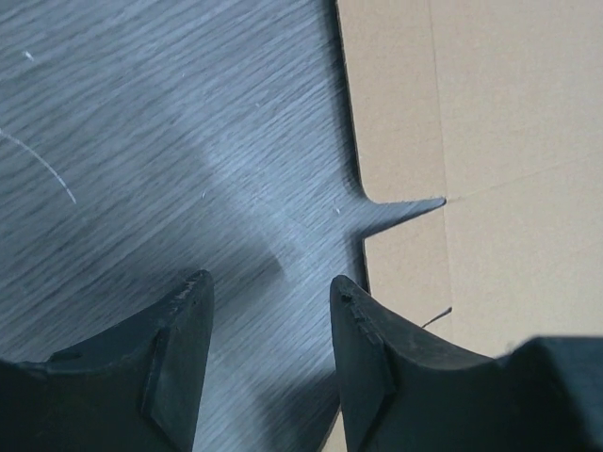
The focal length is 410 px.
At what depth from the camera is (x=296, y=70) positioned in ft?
0.516

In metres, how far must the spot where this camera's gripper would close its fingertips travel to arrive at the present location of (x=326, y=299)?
0.040

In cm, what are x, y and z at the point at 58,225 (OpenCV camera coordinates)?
(-7.5, 0.0, 12.1)

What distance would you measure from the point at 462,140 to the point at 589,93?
0.119 meters

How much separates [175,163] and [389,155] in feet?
0.308

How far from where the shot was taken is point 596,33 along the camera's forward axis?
25.8 centimetres

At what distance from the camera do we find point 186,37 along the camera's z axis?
0.441 feet

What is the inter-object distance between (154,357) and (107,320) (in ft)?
0.222

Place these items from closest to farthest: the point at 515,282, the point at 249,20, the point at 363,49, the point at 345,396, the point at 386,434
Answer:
the point at 386,434
the point at 345,396
the point at 249,20
the point at 363,49
the point at 515,282

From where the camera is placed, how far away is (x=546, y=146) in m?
0.246

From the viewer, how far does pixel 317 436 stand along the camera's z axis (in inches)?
7.30

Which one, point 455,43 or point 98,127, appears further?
point 455,43

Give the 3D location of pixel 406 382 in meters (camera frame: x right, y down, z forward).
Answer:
(0.015, 0.023, 0.060)

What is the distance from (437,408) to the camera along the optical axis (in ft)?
0.175

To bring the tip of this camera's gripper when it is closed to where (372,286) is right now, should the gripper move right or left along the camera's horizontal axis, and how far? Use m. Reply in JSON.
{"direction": "right", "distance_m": 0.044}

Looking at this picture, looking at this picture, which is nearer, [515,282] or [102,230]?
[102,230]

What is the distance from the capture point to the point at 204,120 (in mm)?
141

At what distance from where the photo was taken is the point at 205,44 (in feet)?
0.454

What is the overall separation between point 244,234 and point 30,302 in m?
0.074

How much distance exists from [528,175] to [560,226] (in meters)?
0.050

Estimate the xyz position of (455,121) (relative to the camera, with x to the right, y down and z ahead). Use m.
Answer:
(0.075, -0.052, 0.205)

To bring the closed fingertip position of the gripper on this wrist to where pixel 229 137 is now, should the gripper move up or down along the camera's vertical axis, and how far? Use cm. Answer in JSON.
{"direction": "up", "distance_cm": 5.1}

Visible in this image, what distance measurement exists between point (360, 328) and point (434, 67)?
0.149m

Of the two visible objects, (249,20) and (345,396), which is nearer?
(345,396)

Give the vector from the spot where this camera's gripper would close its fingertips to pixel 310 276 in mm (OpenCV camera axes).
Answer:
(16, 2, 23)

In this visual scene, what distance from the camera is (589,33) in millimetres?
253

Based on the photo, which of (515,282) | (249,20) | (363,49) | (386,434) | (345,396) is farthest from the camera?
(515,282)
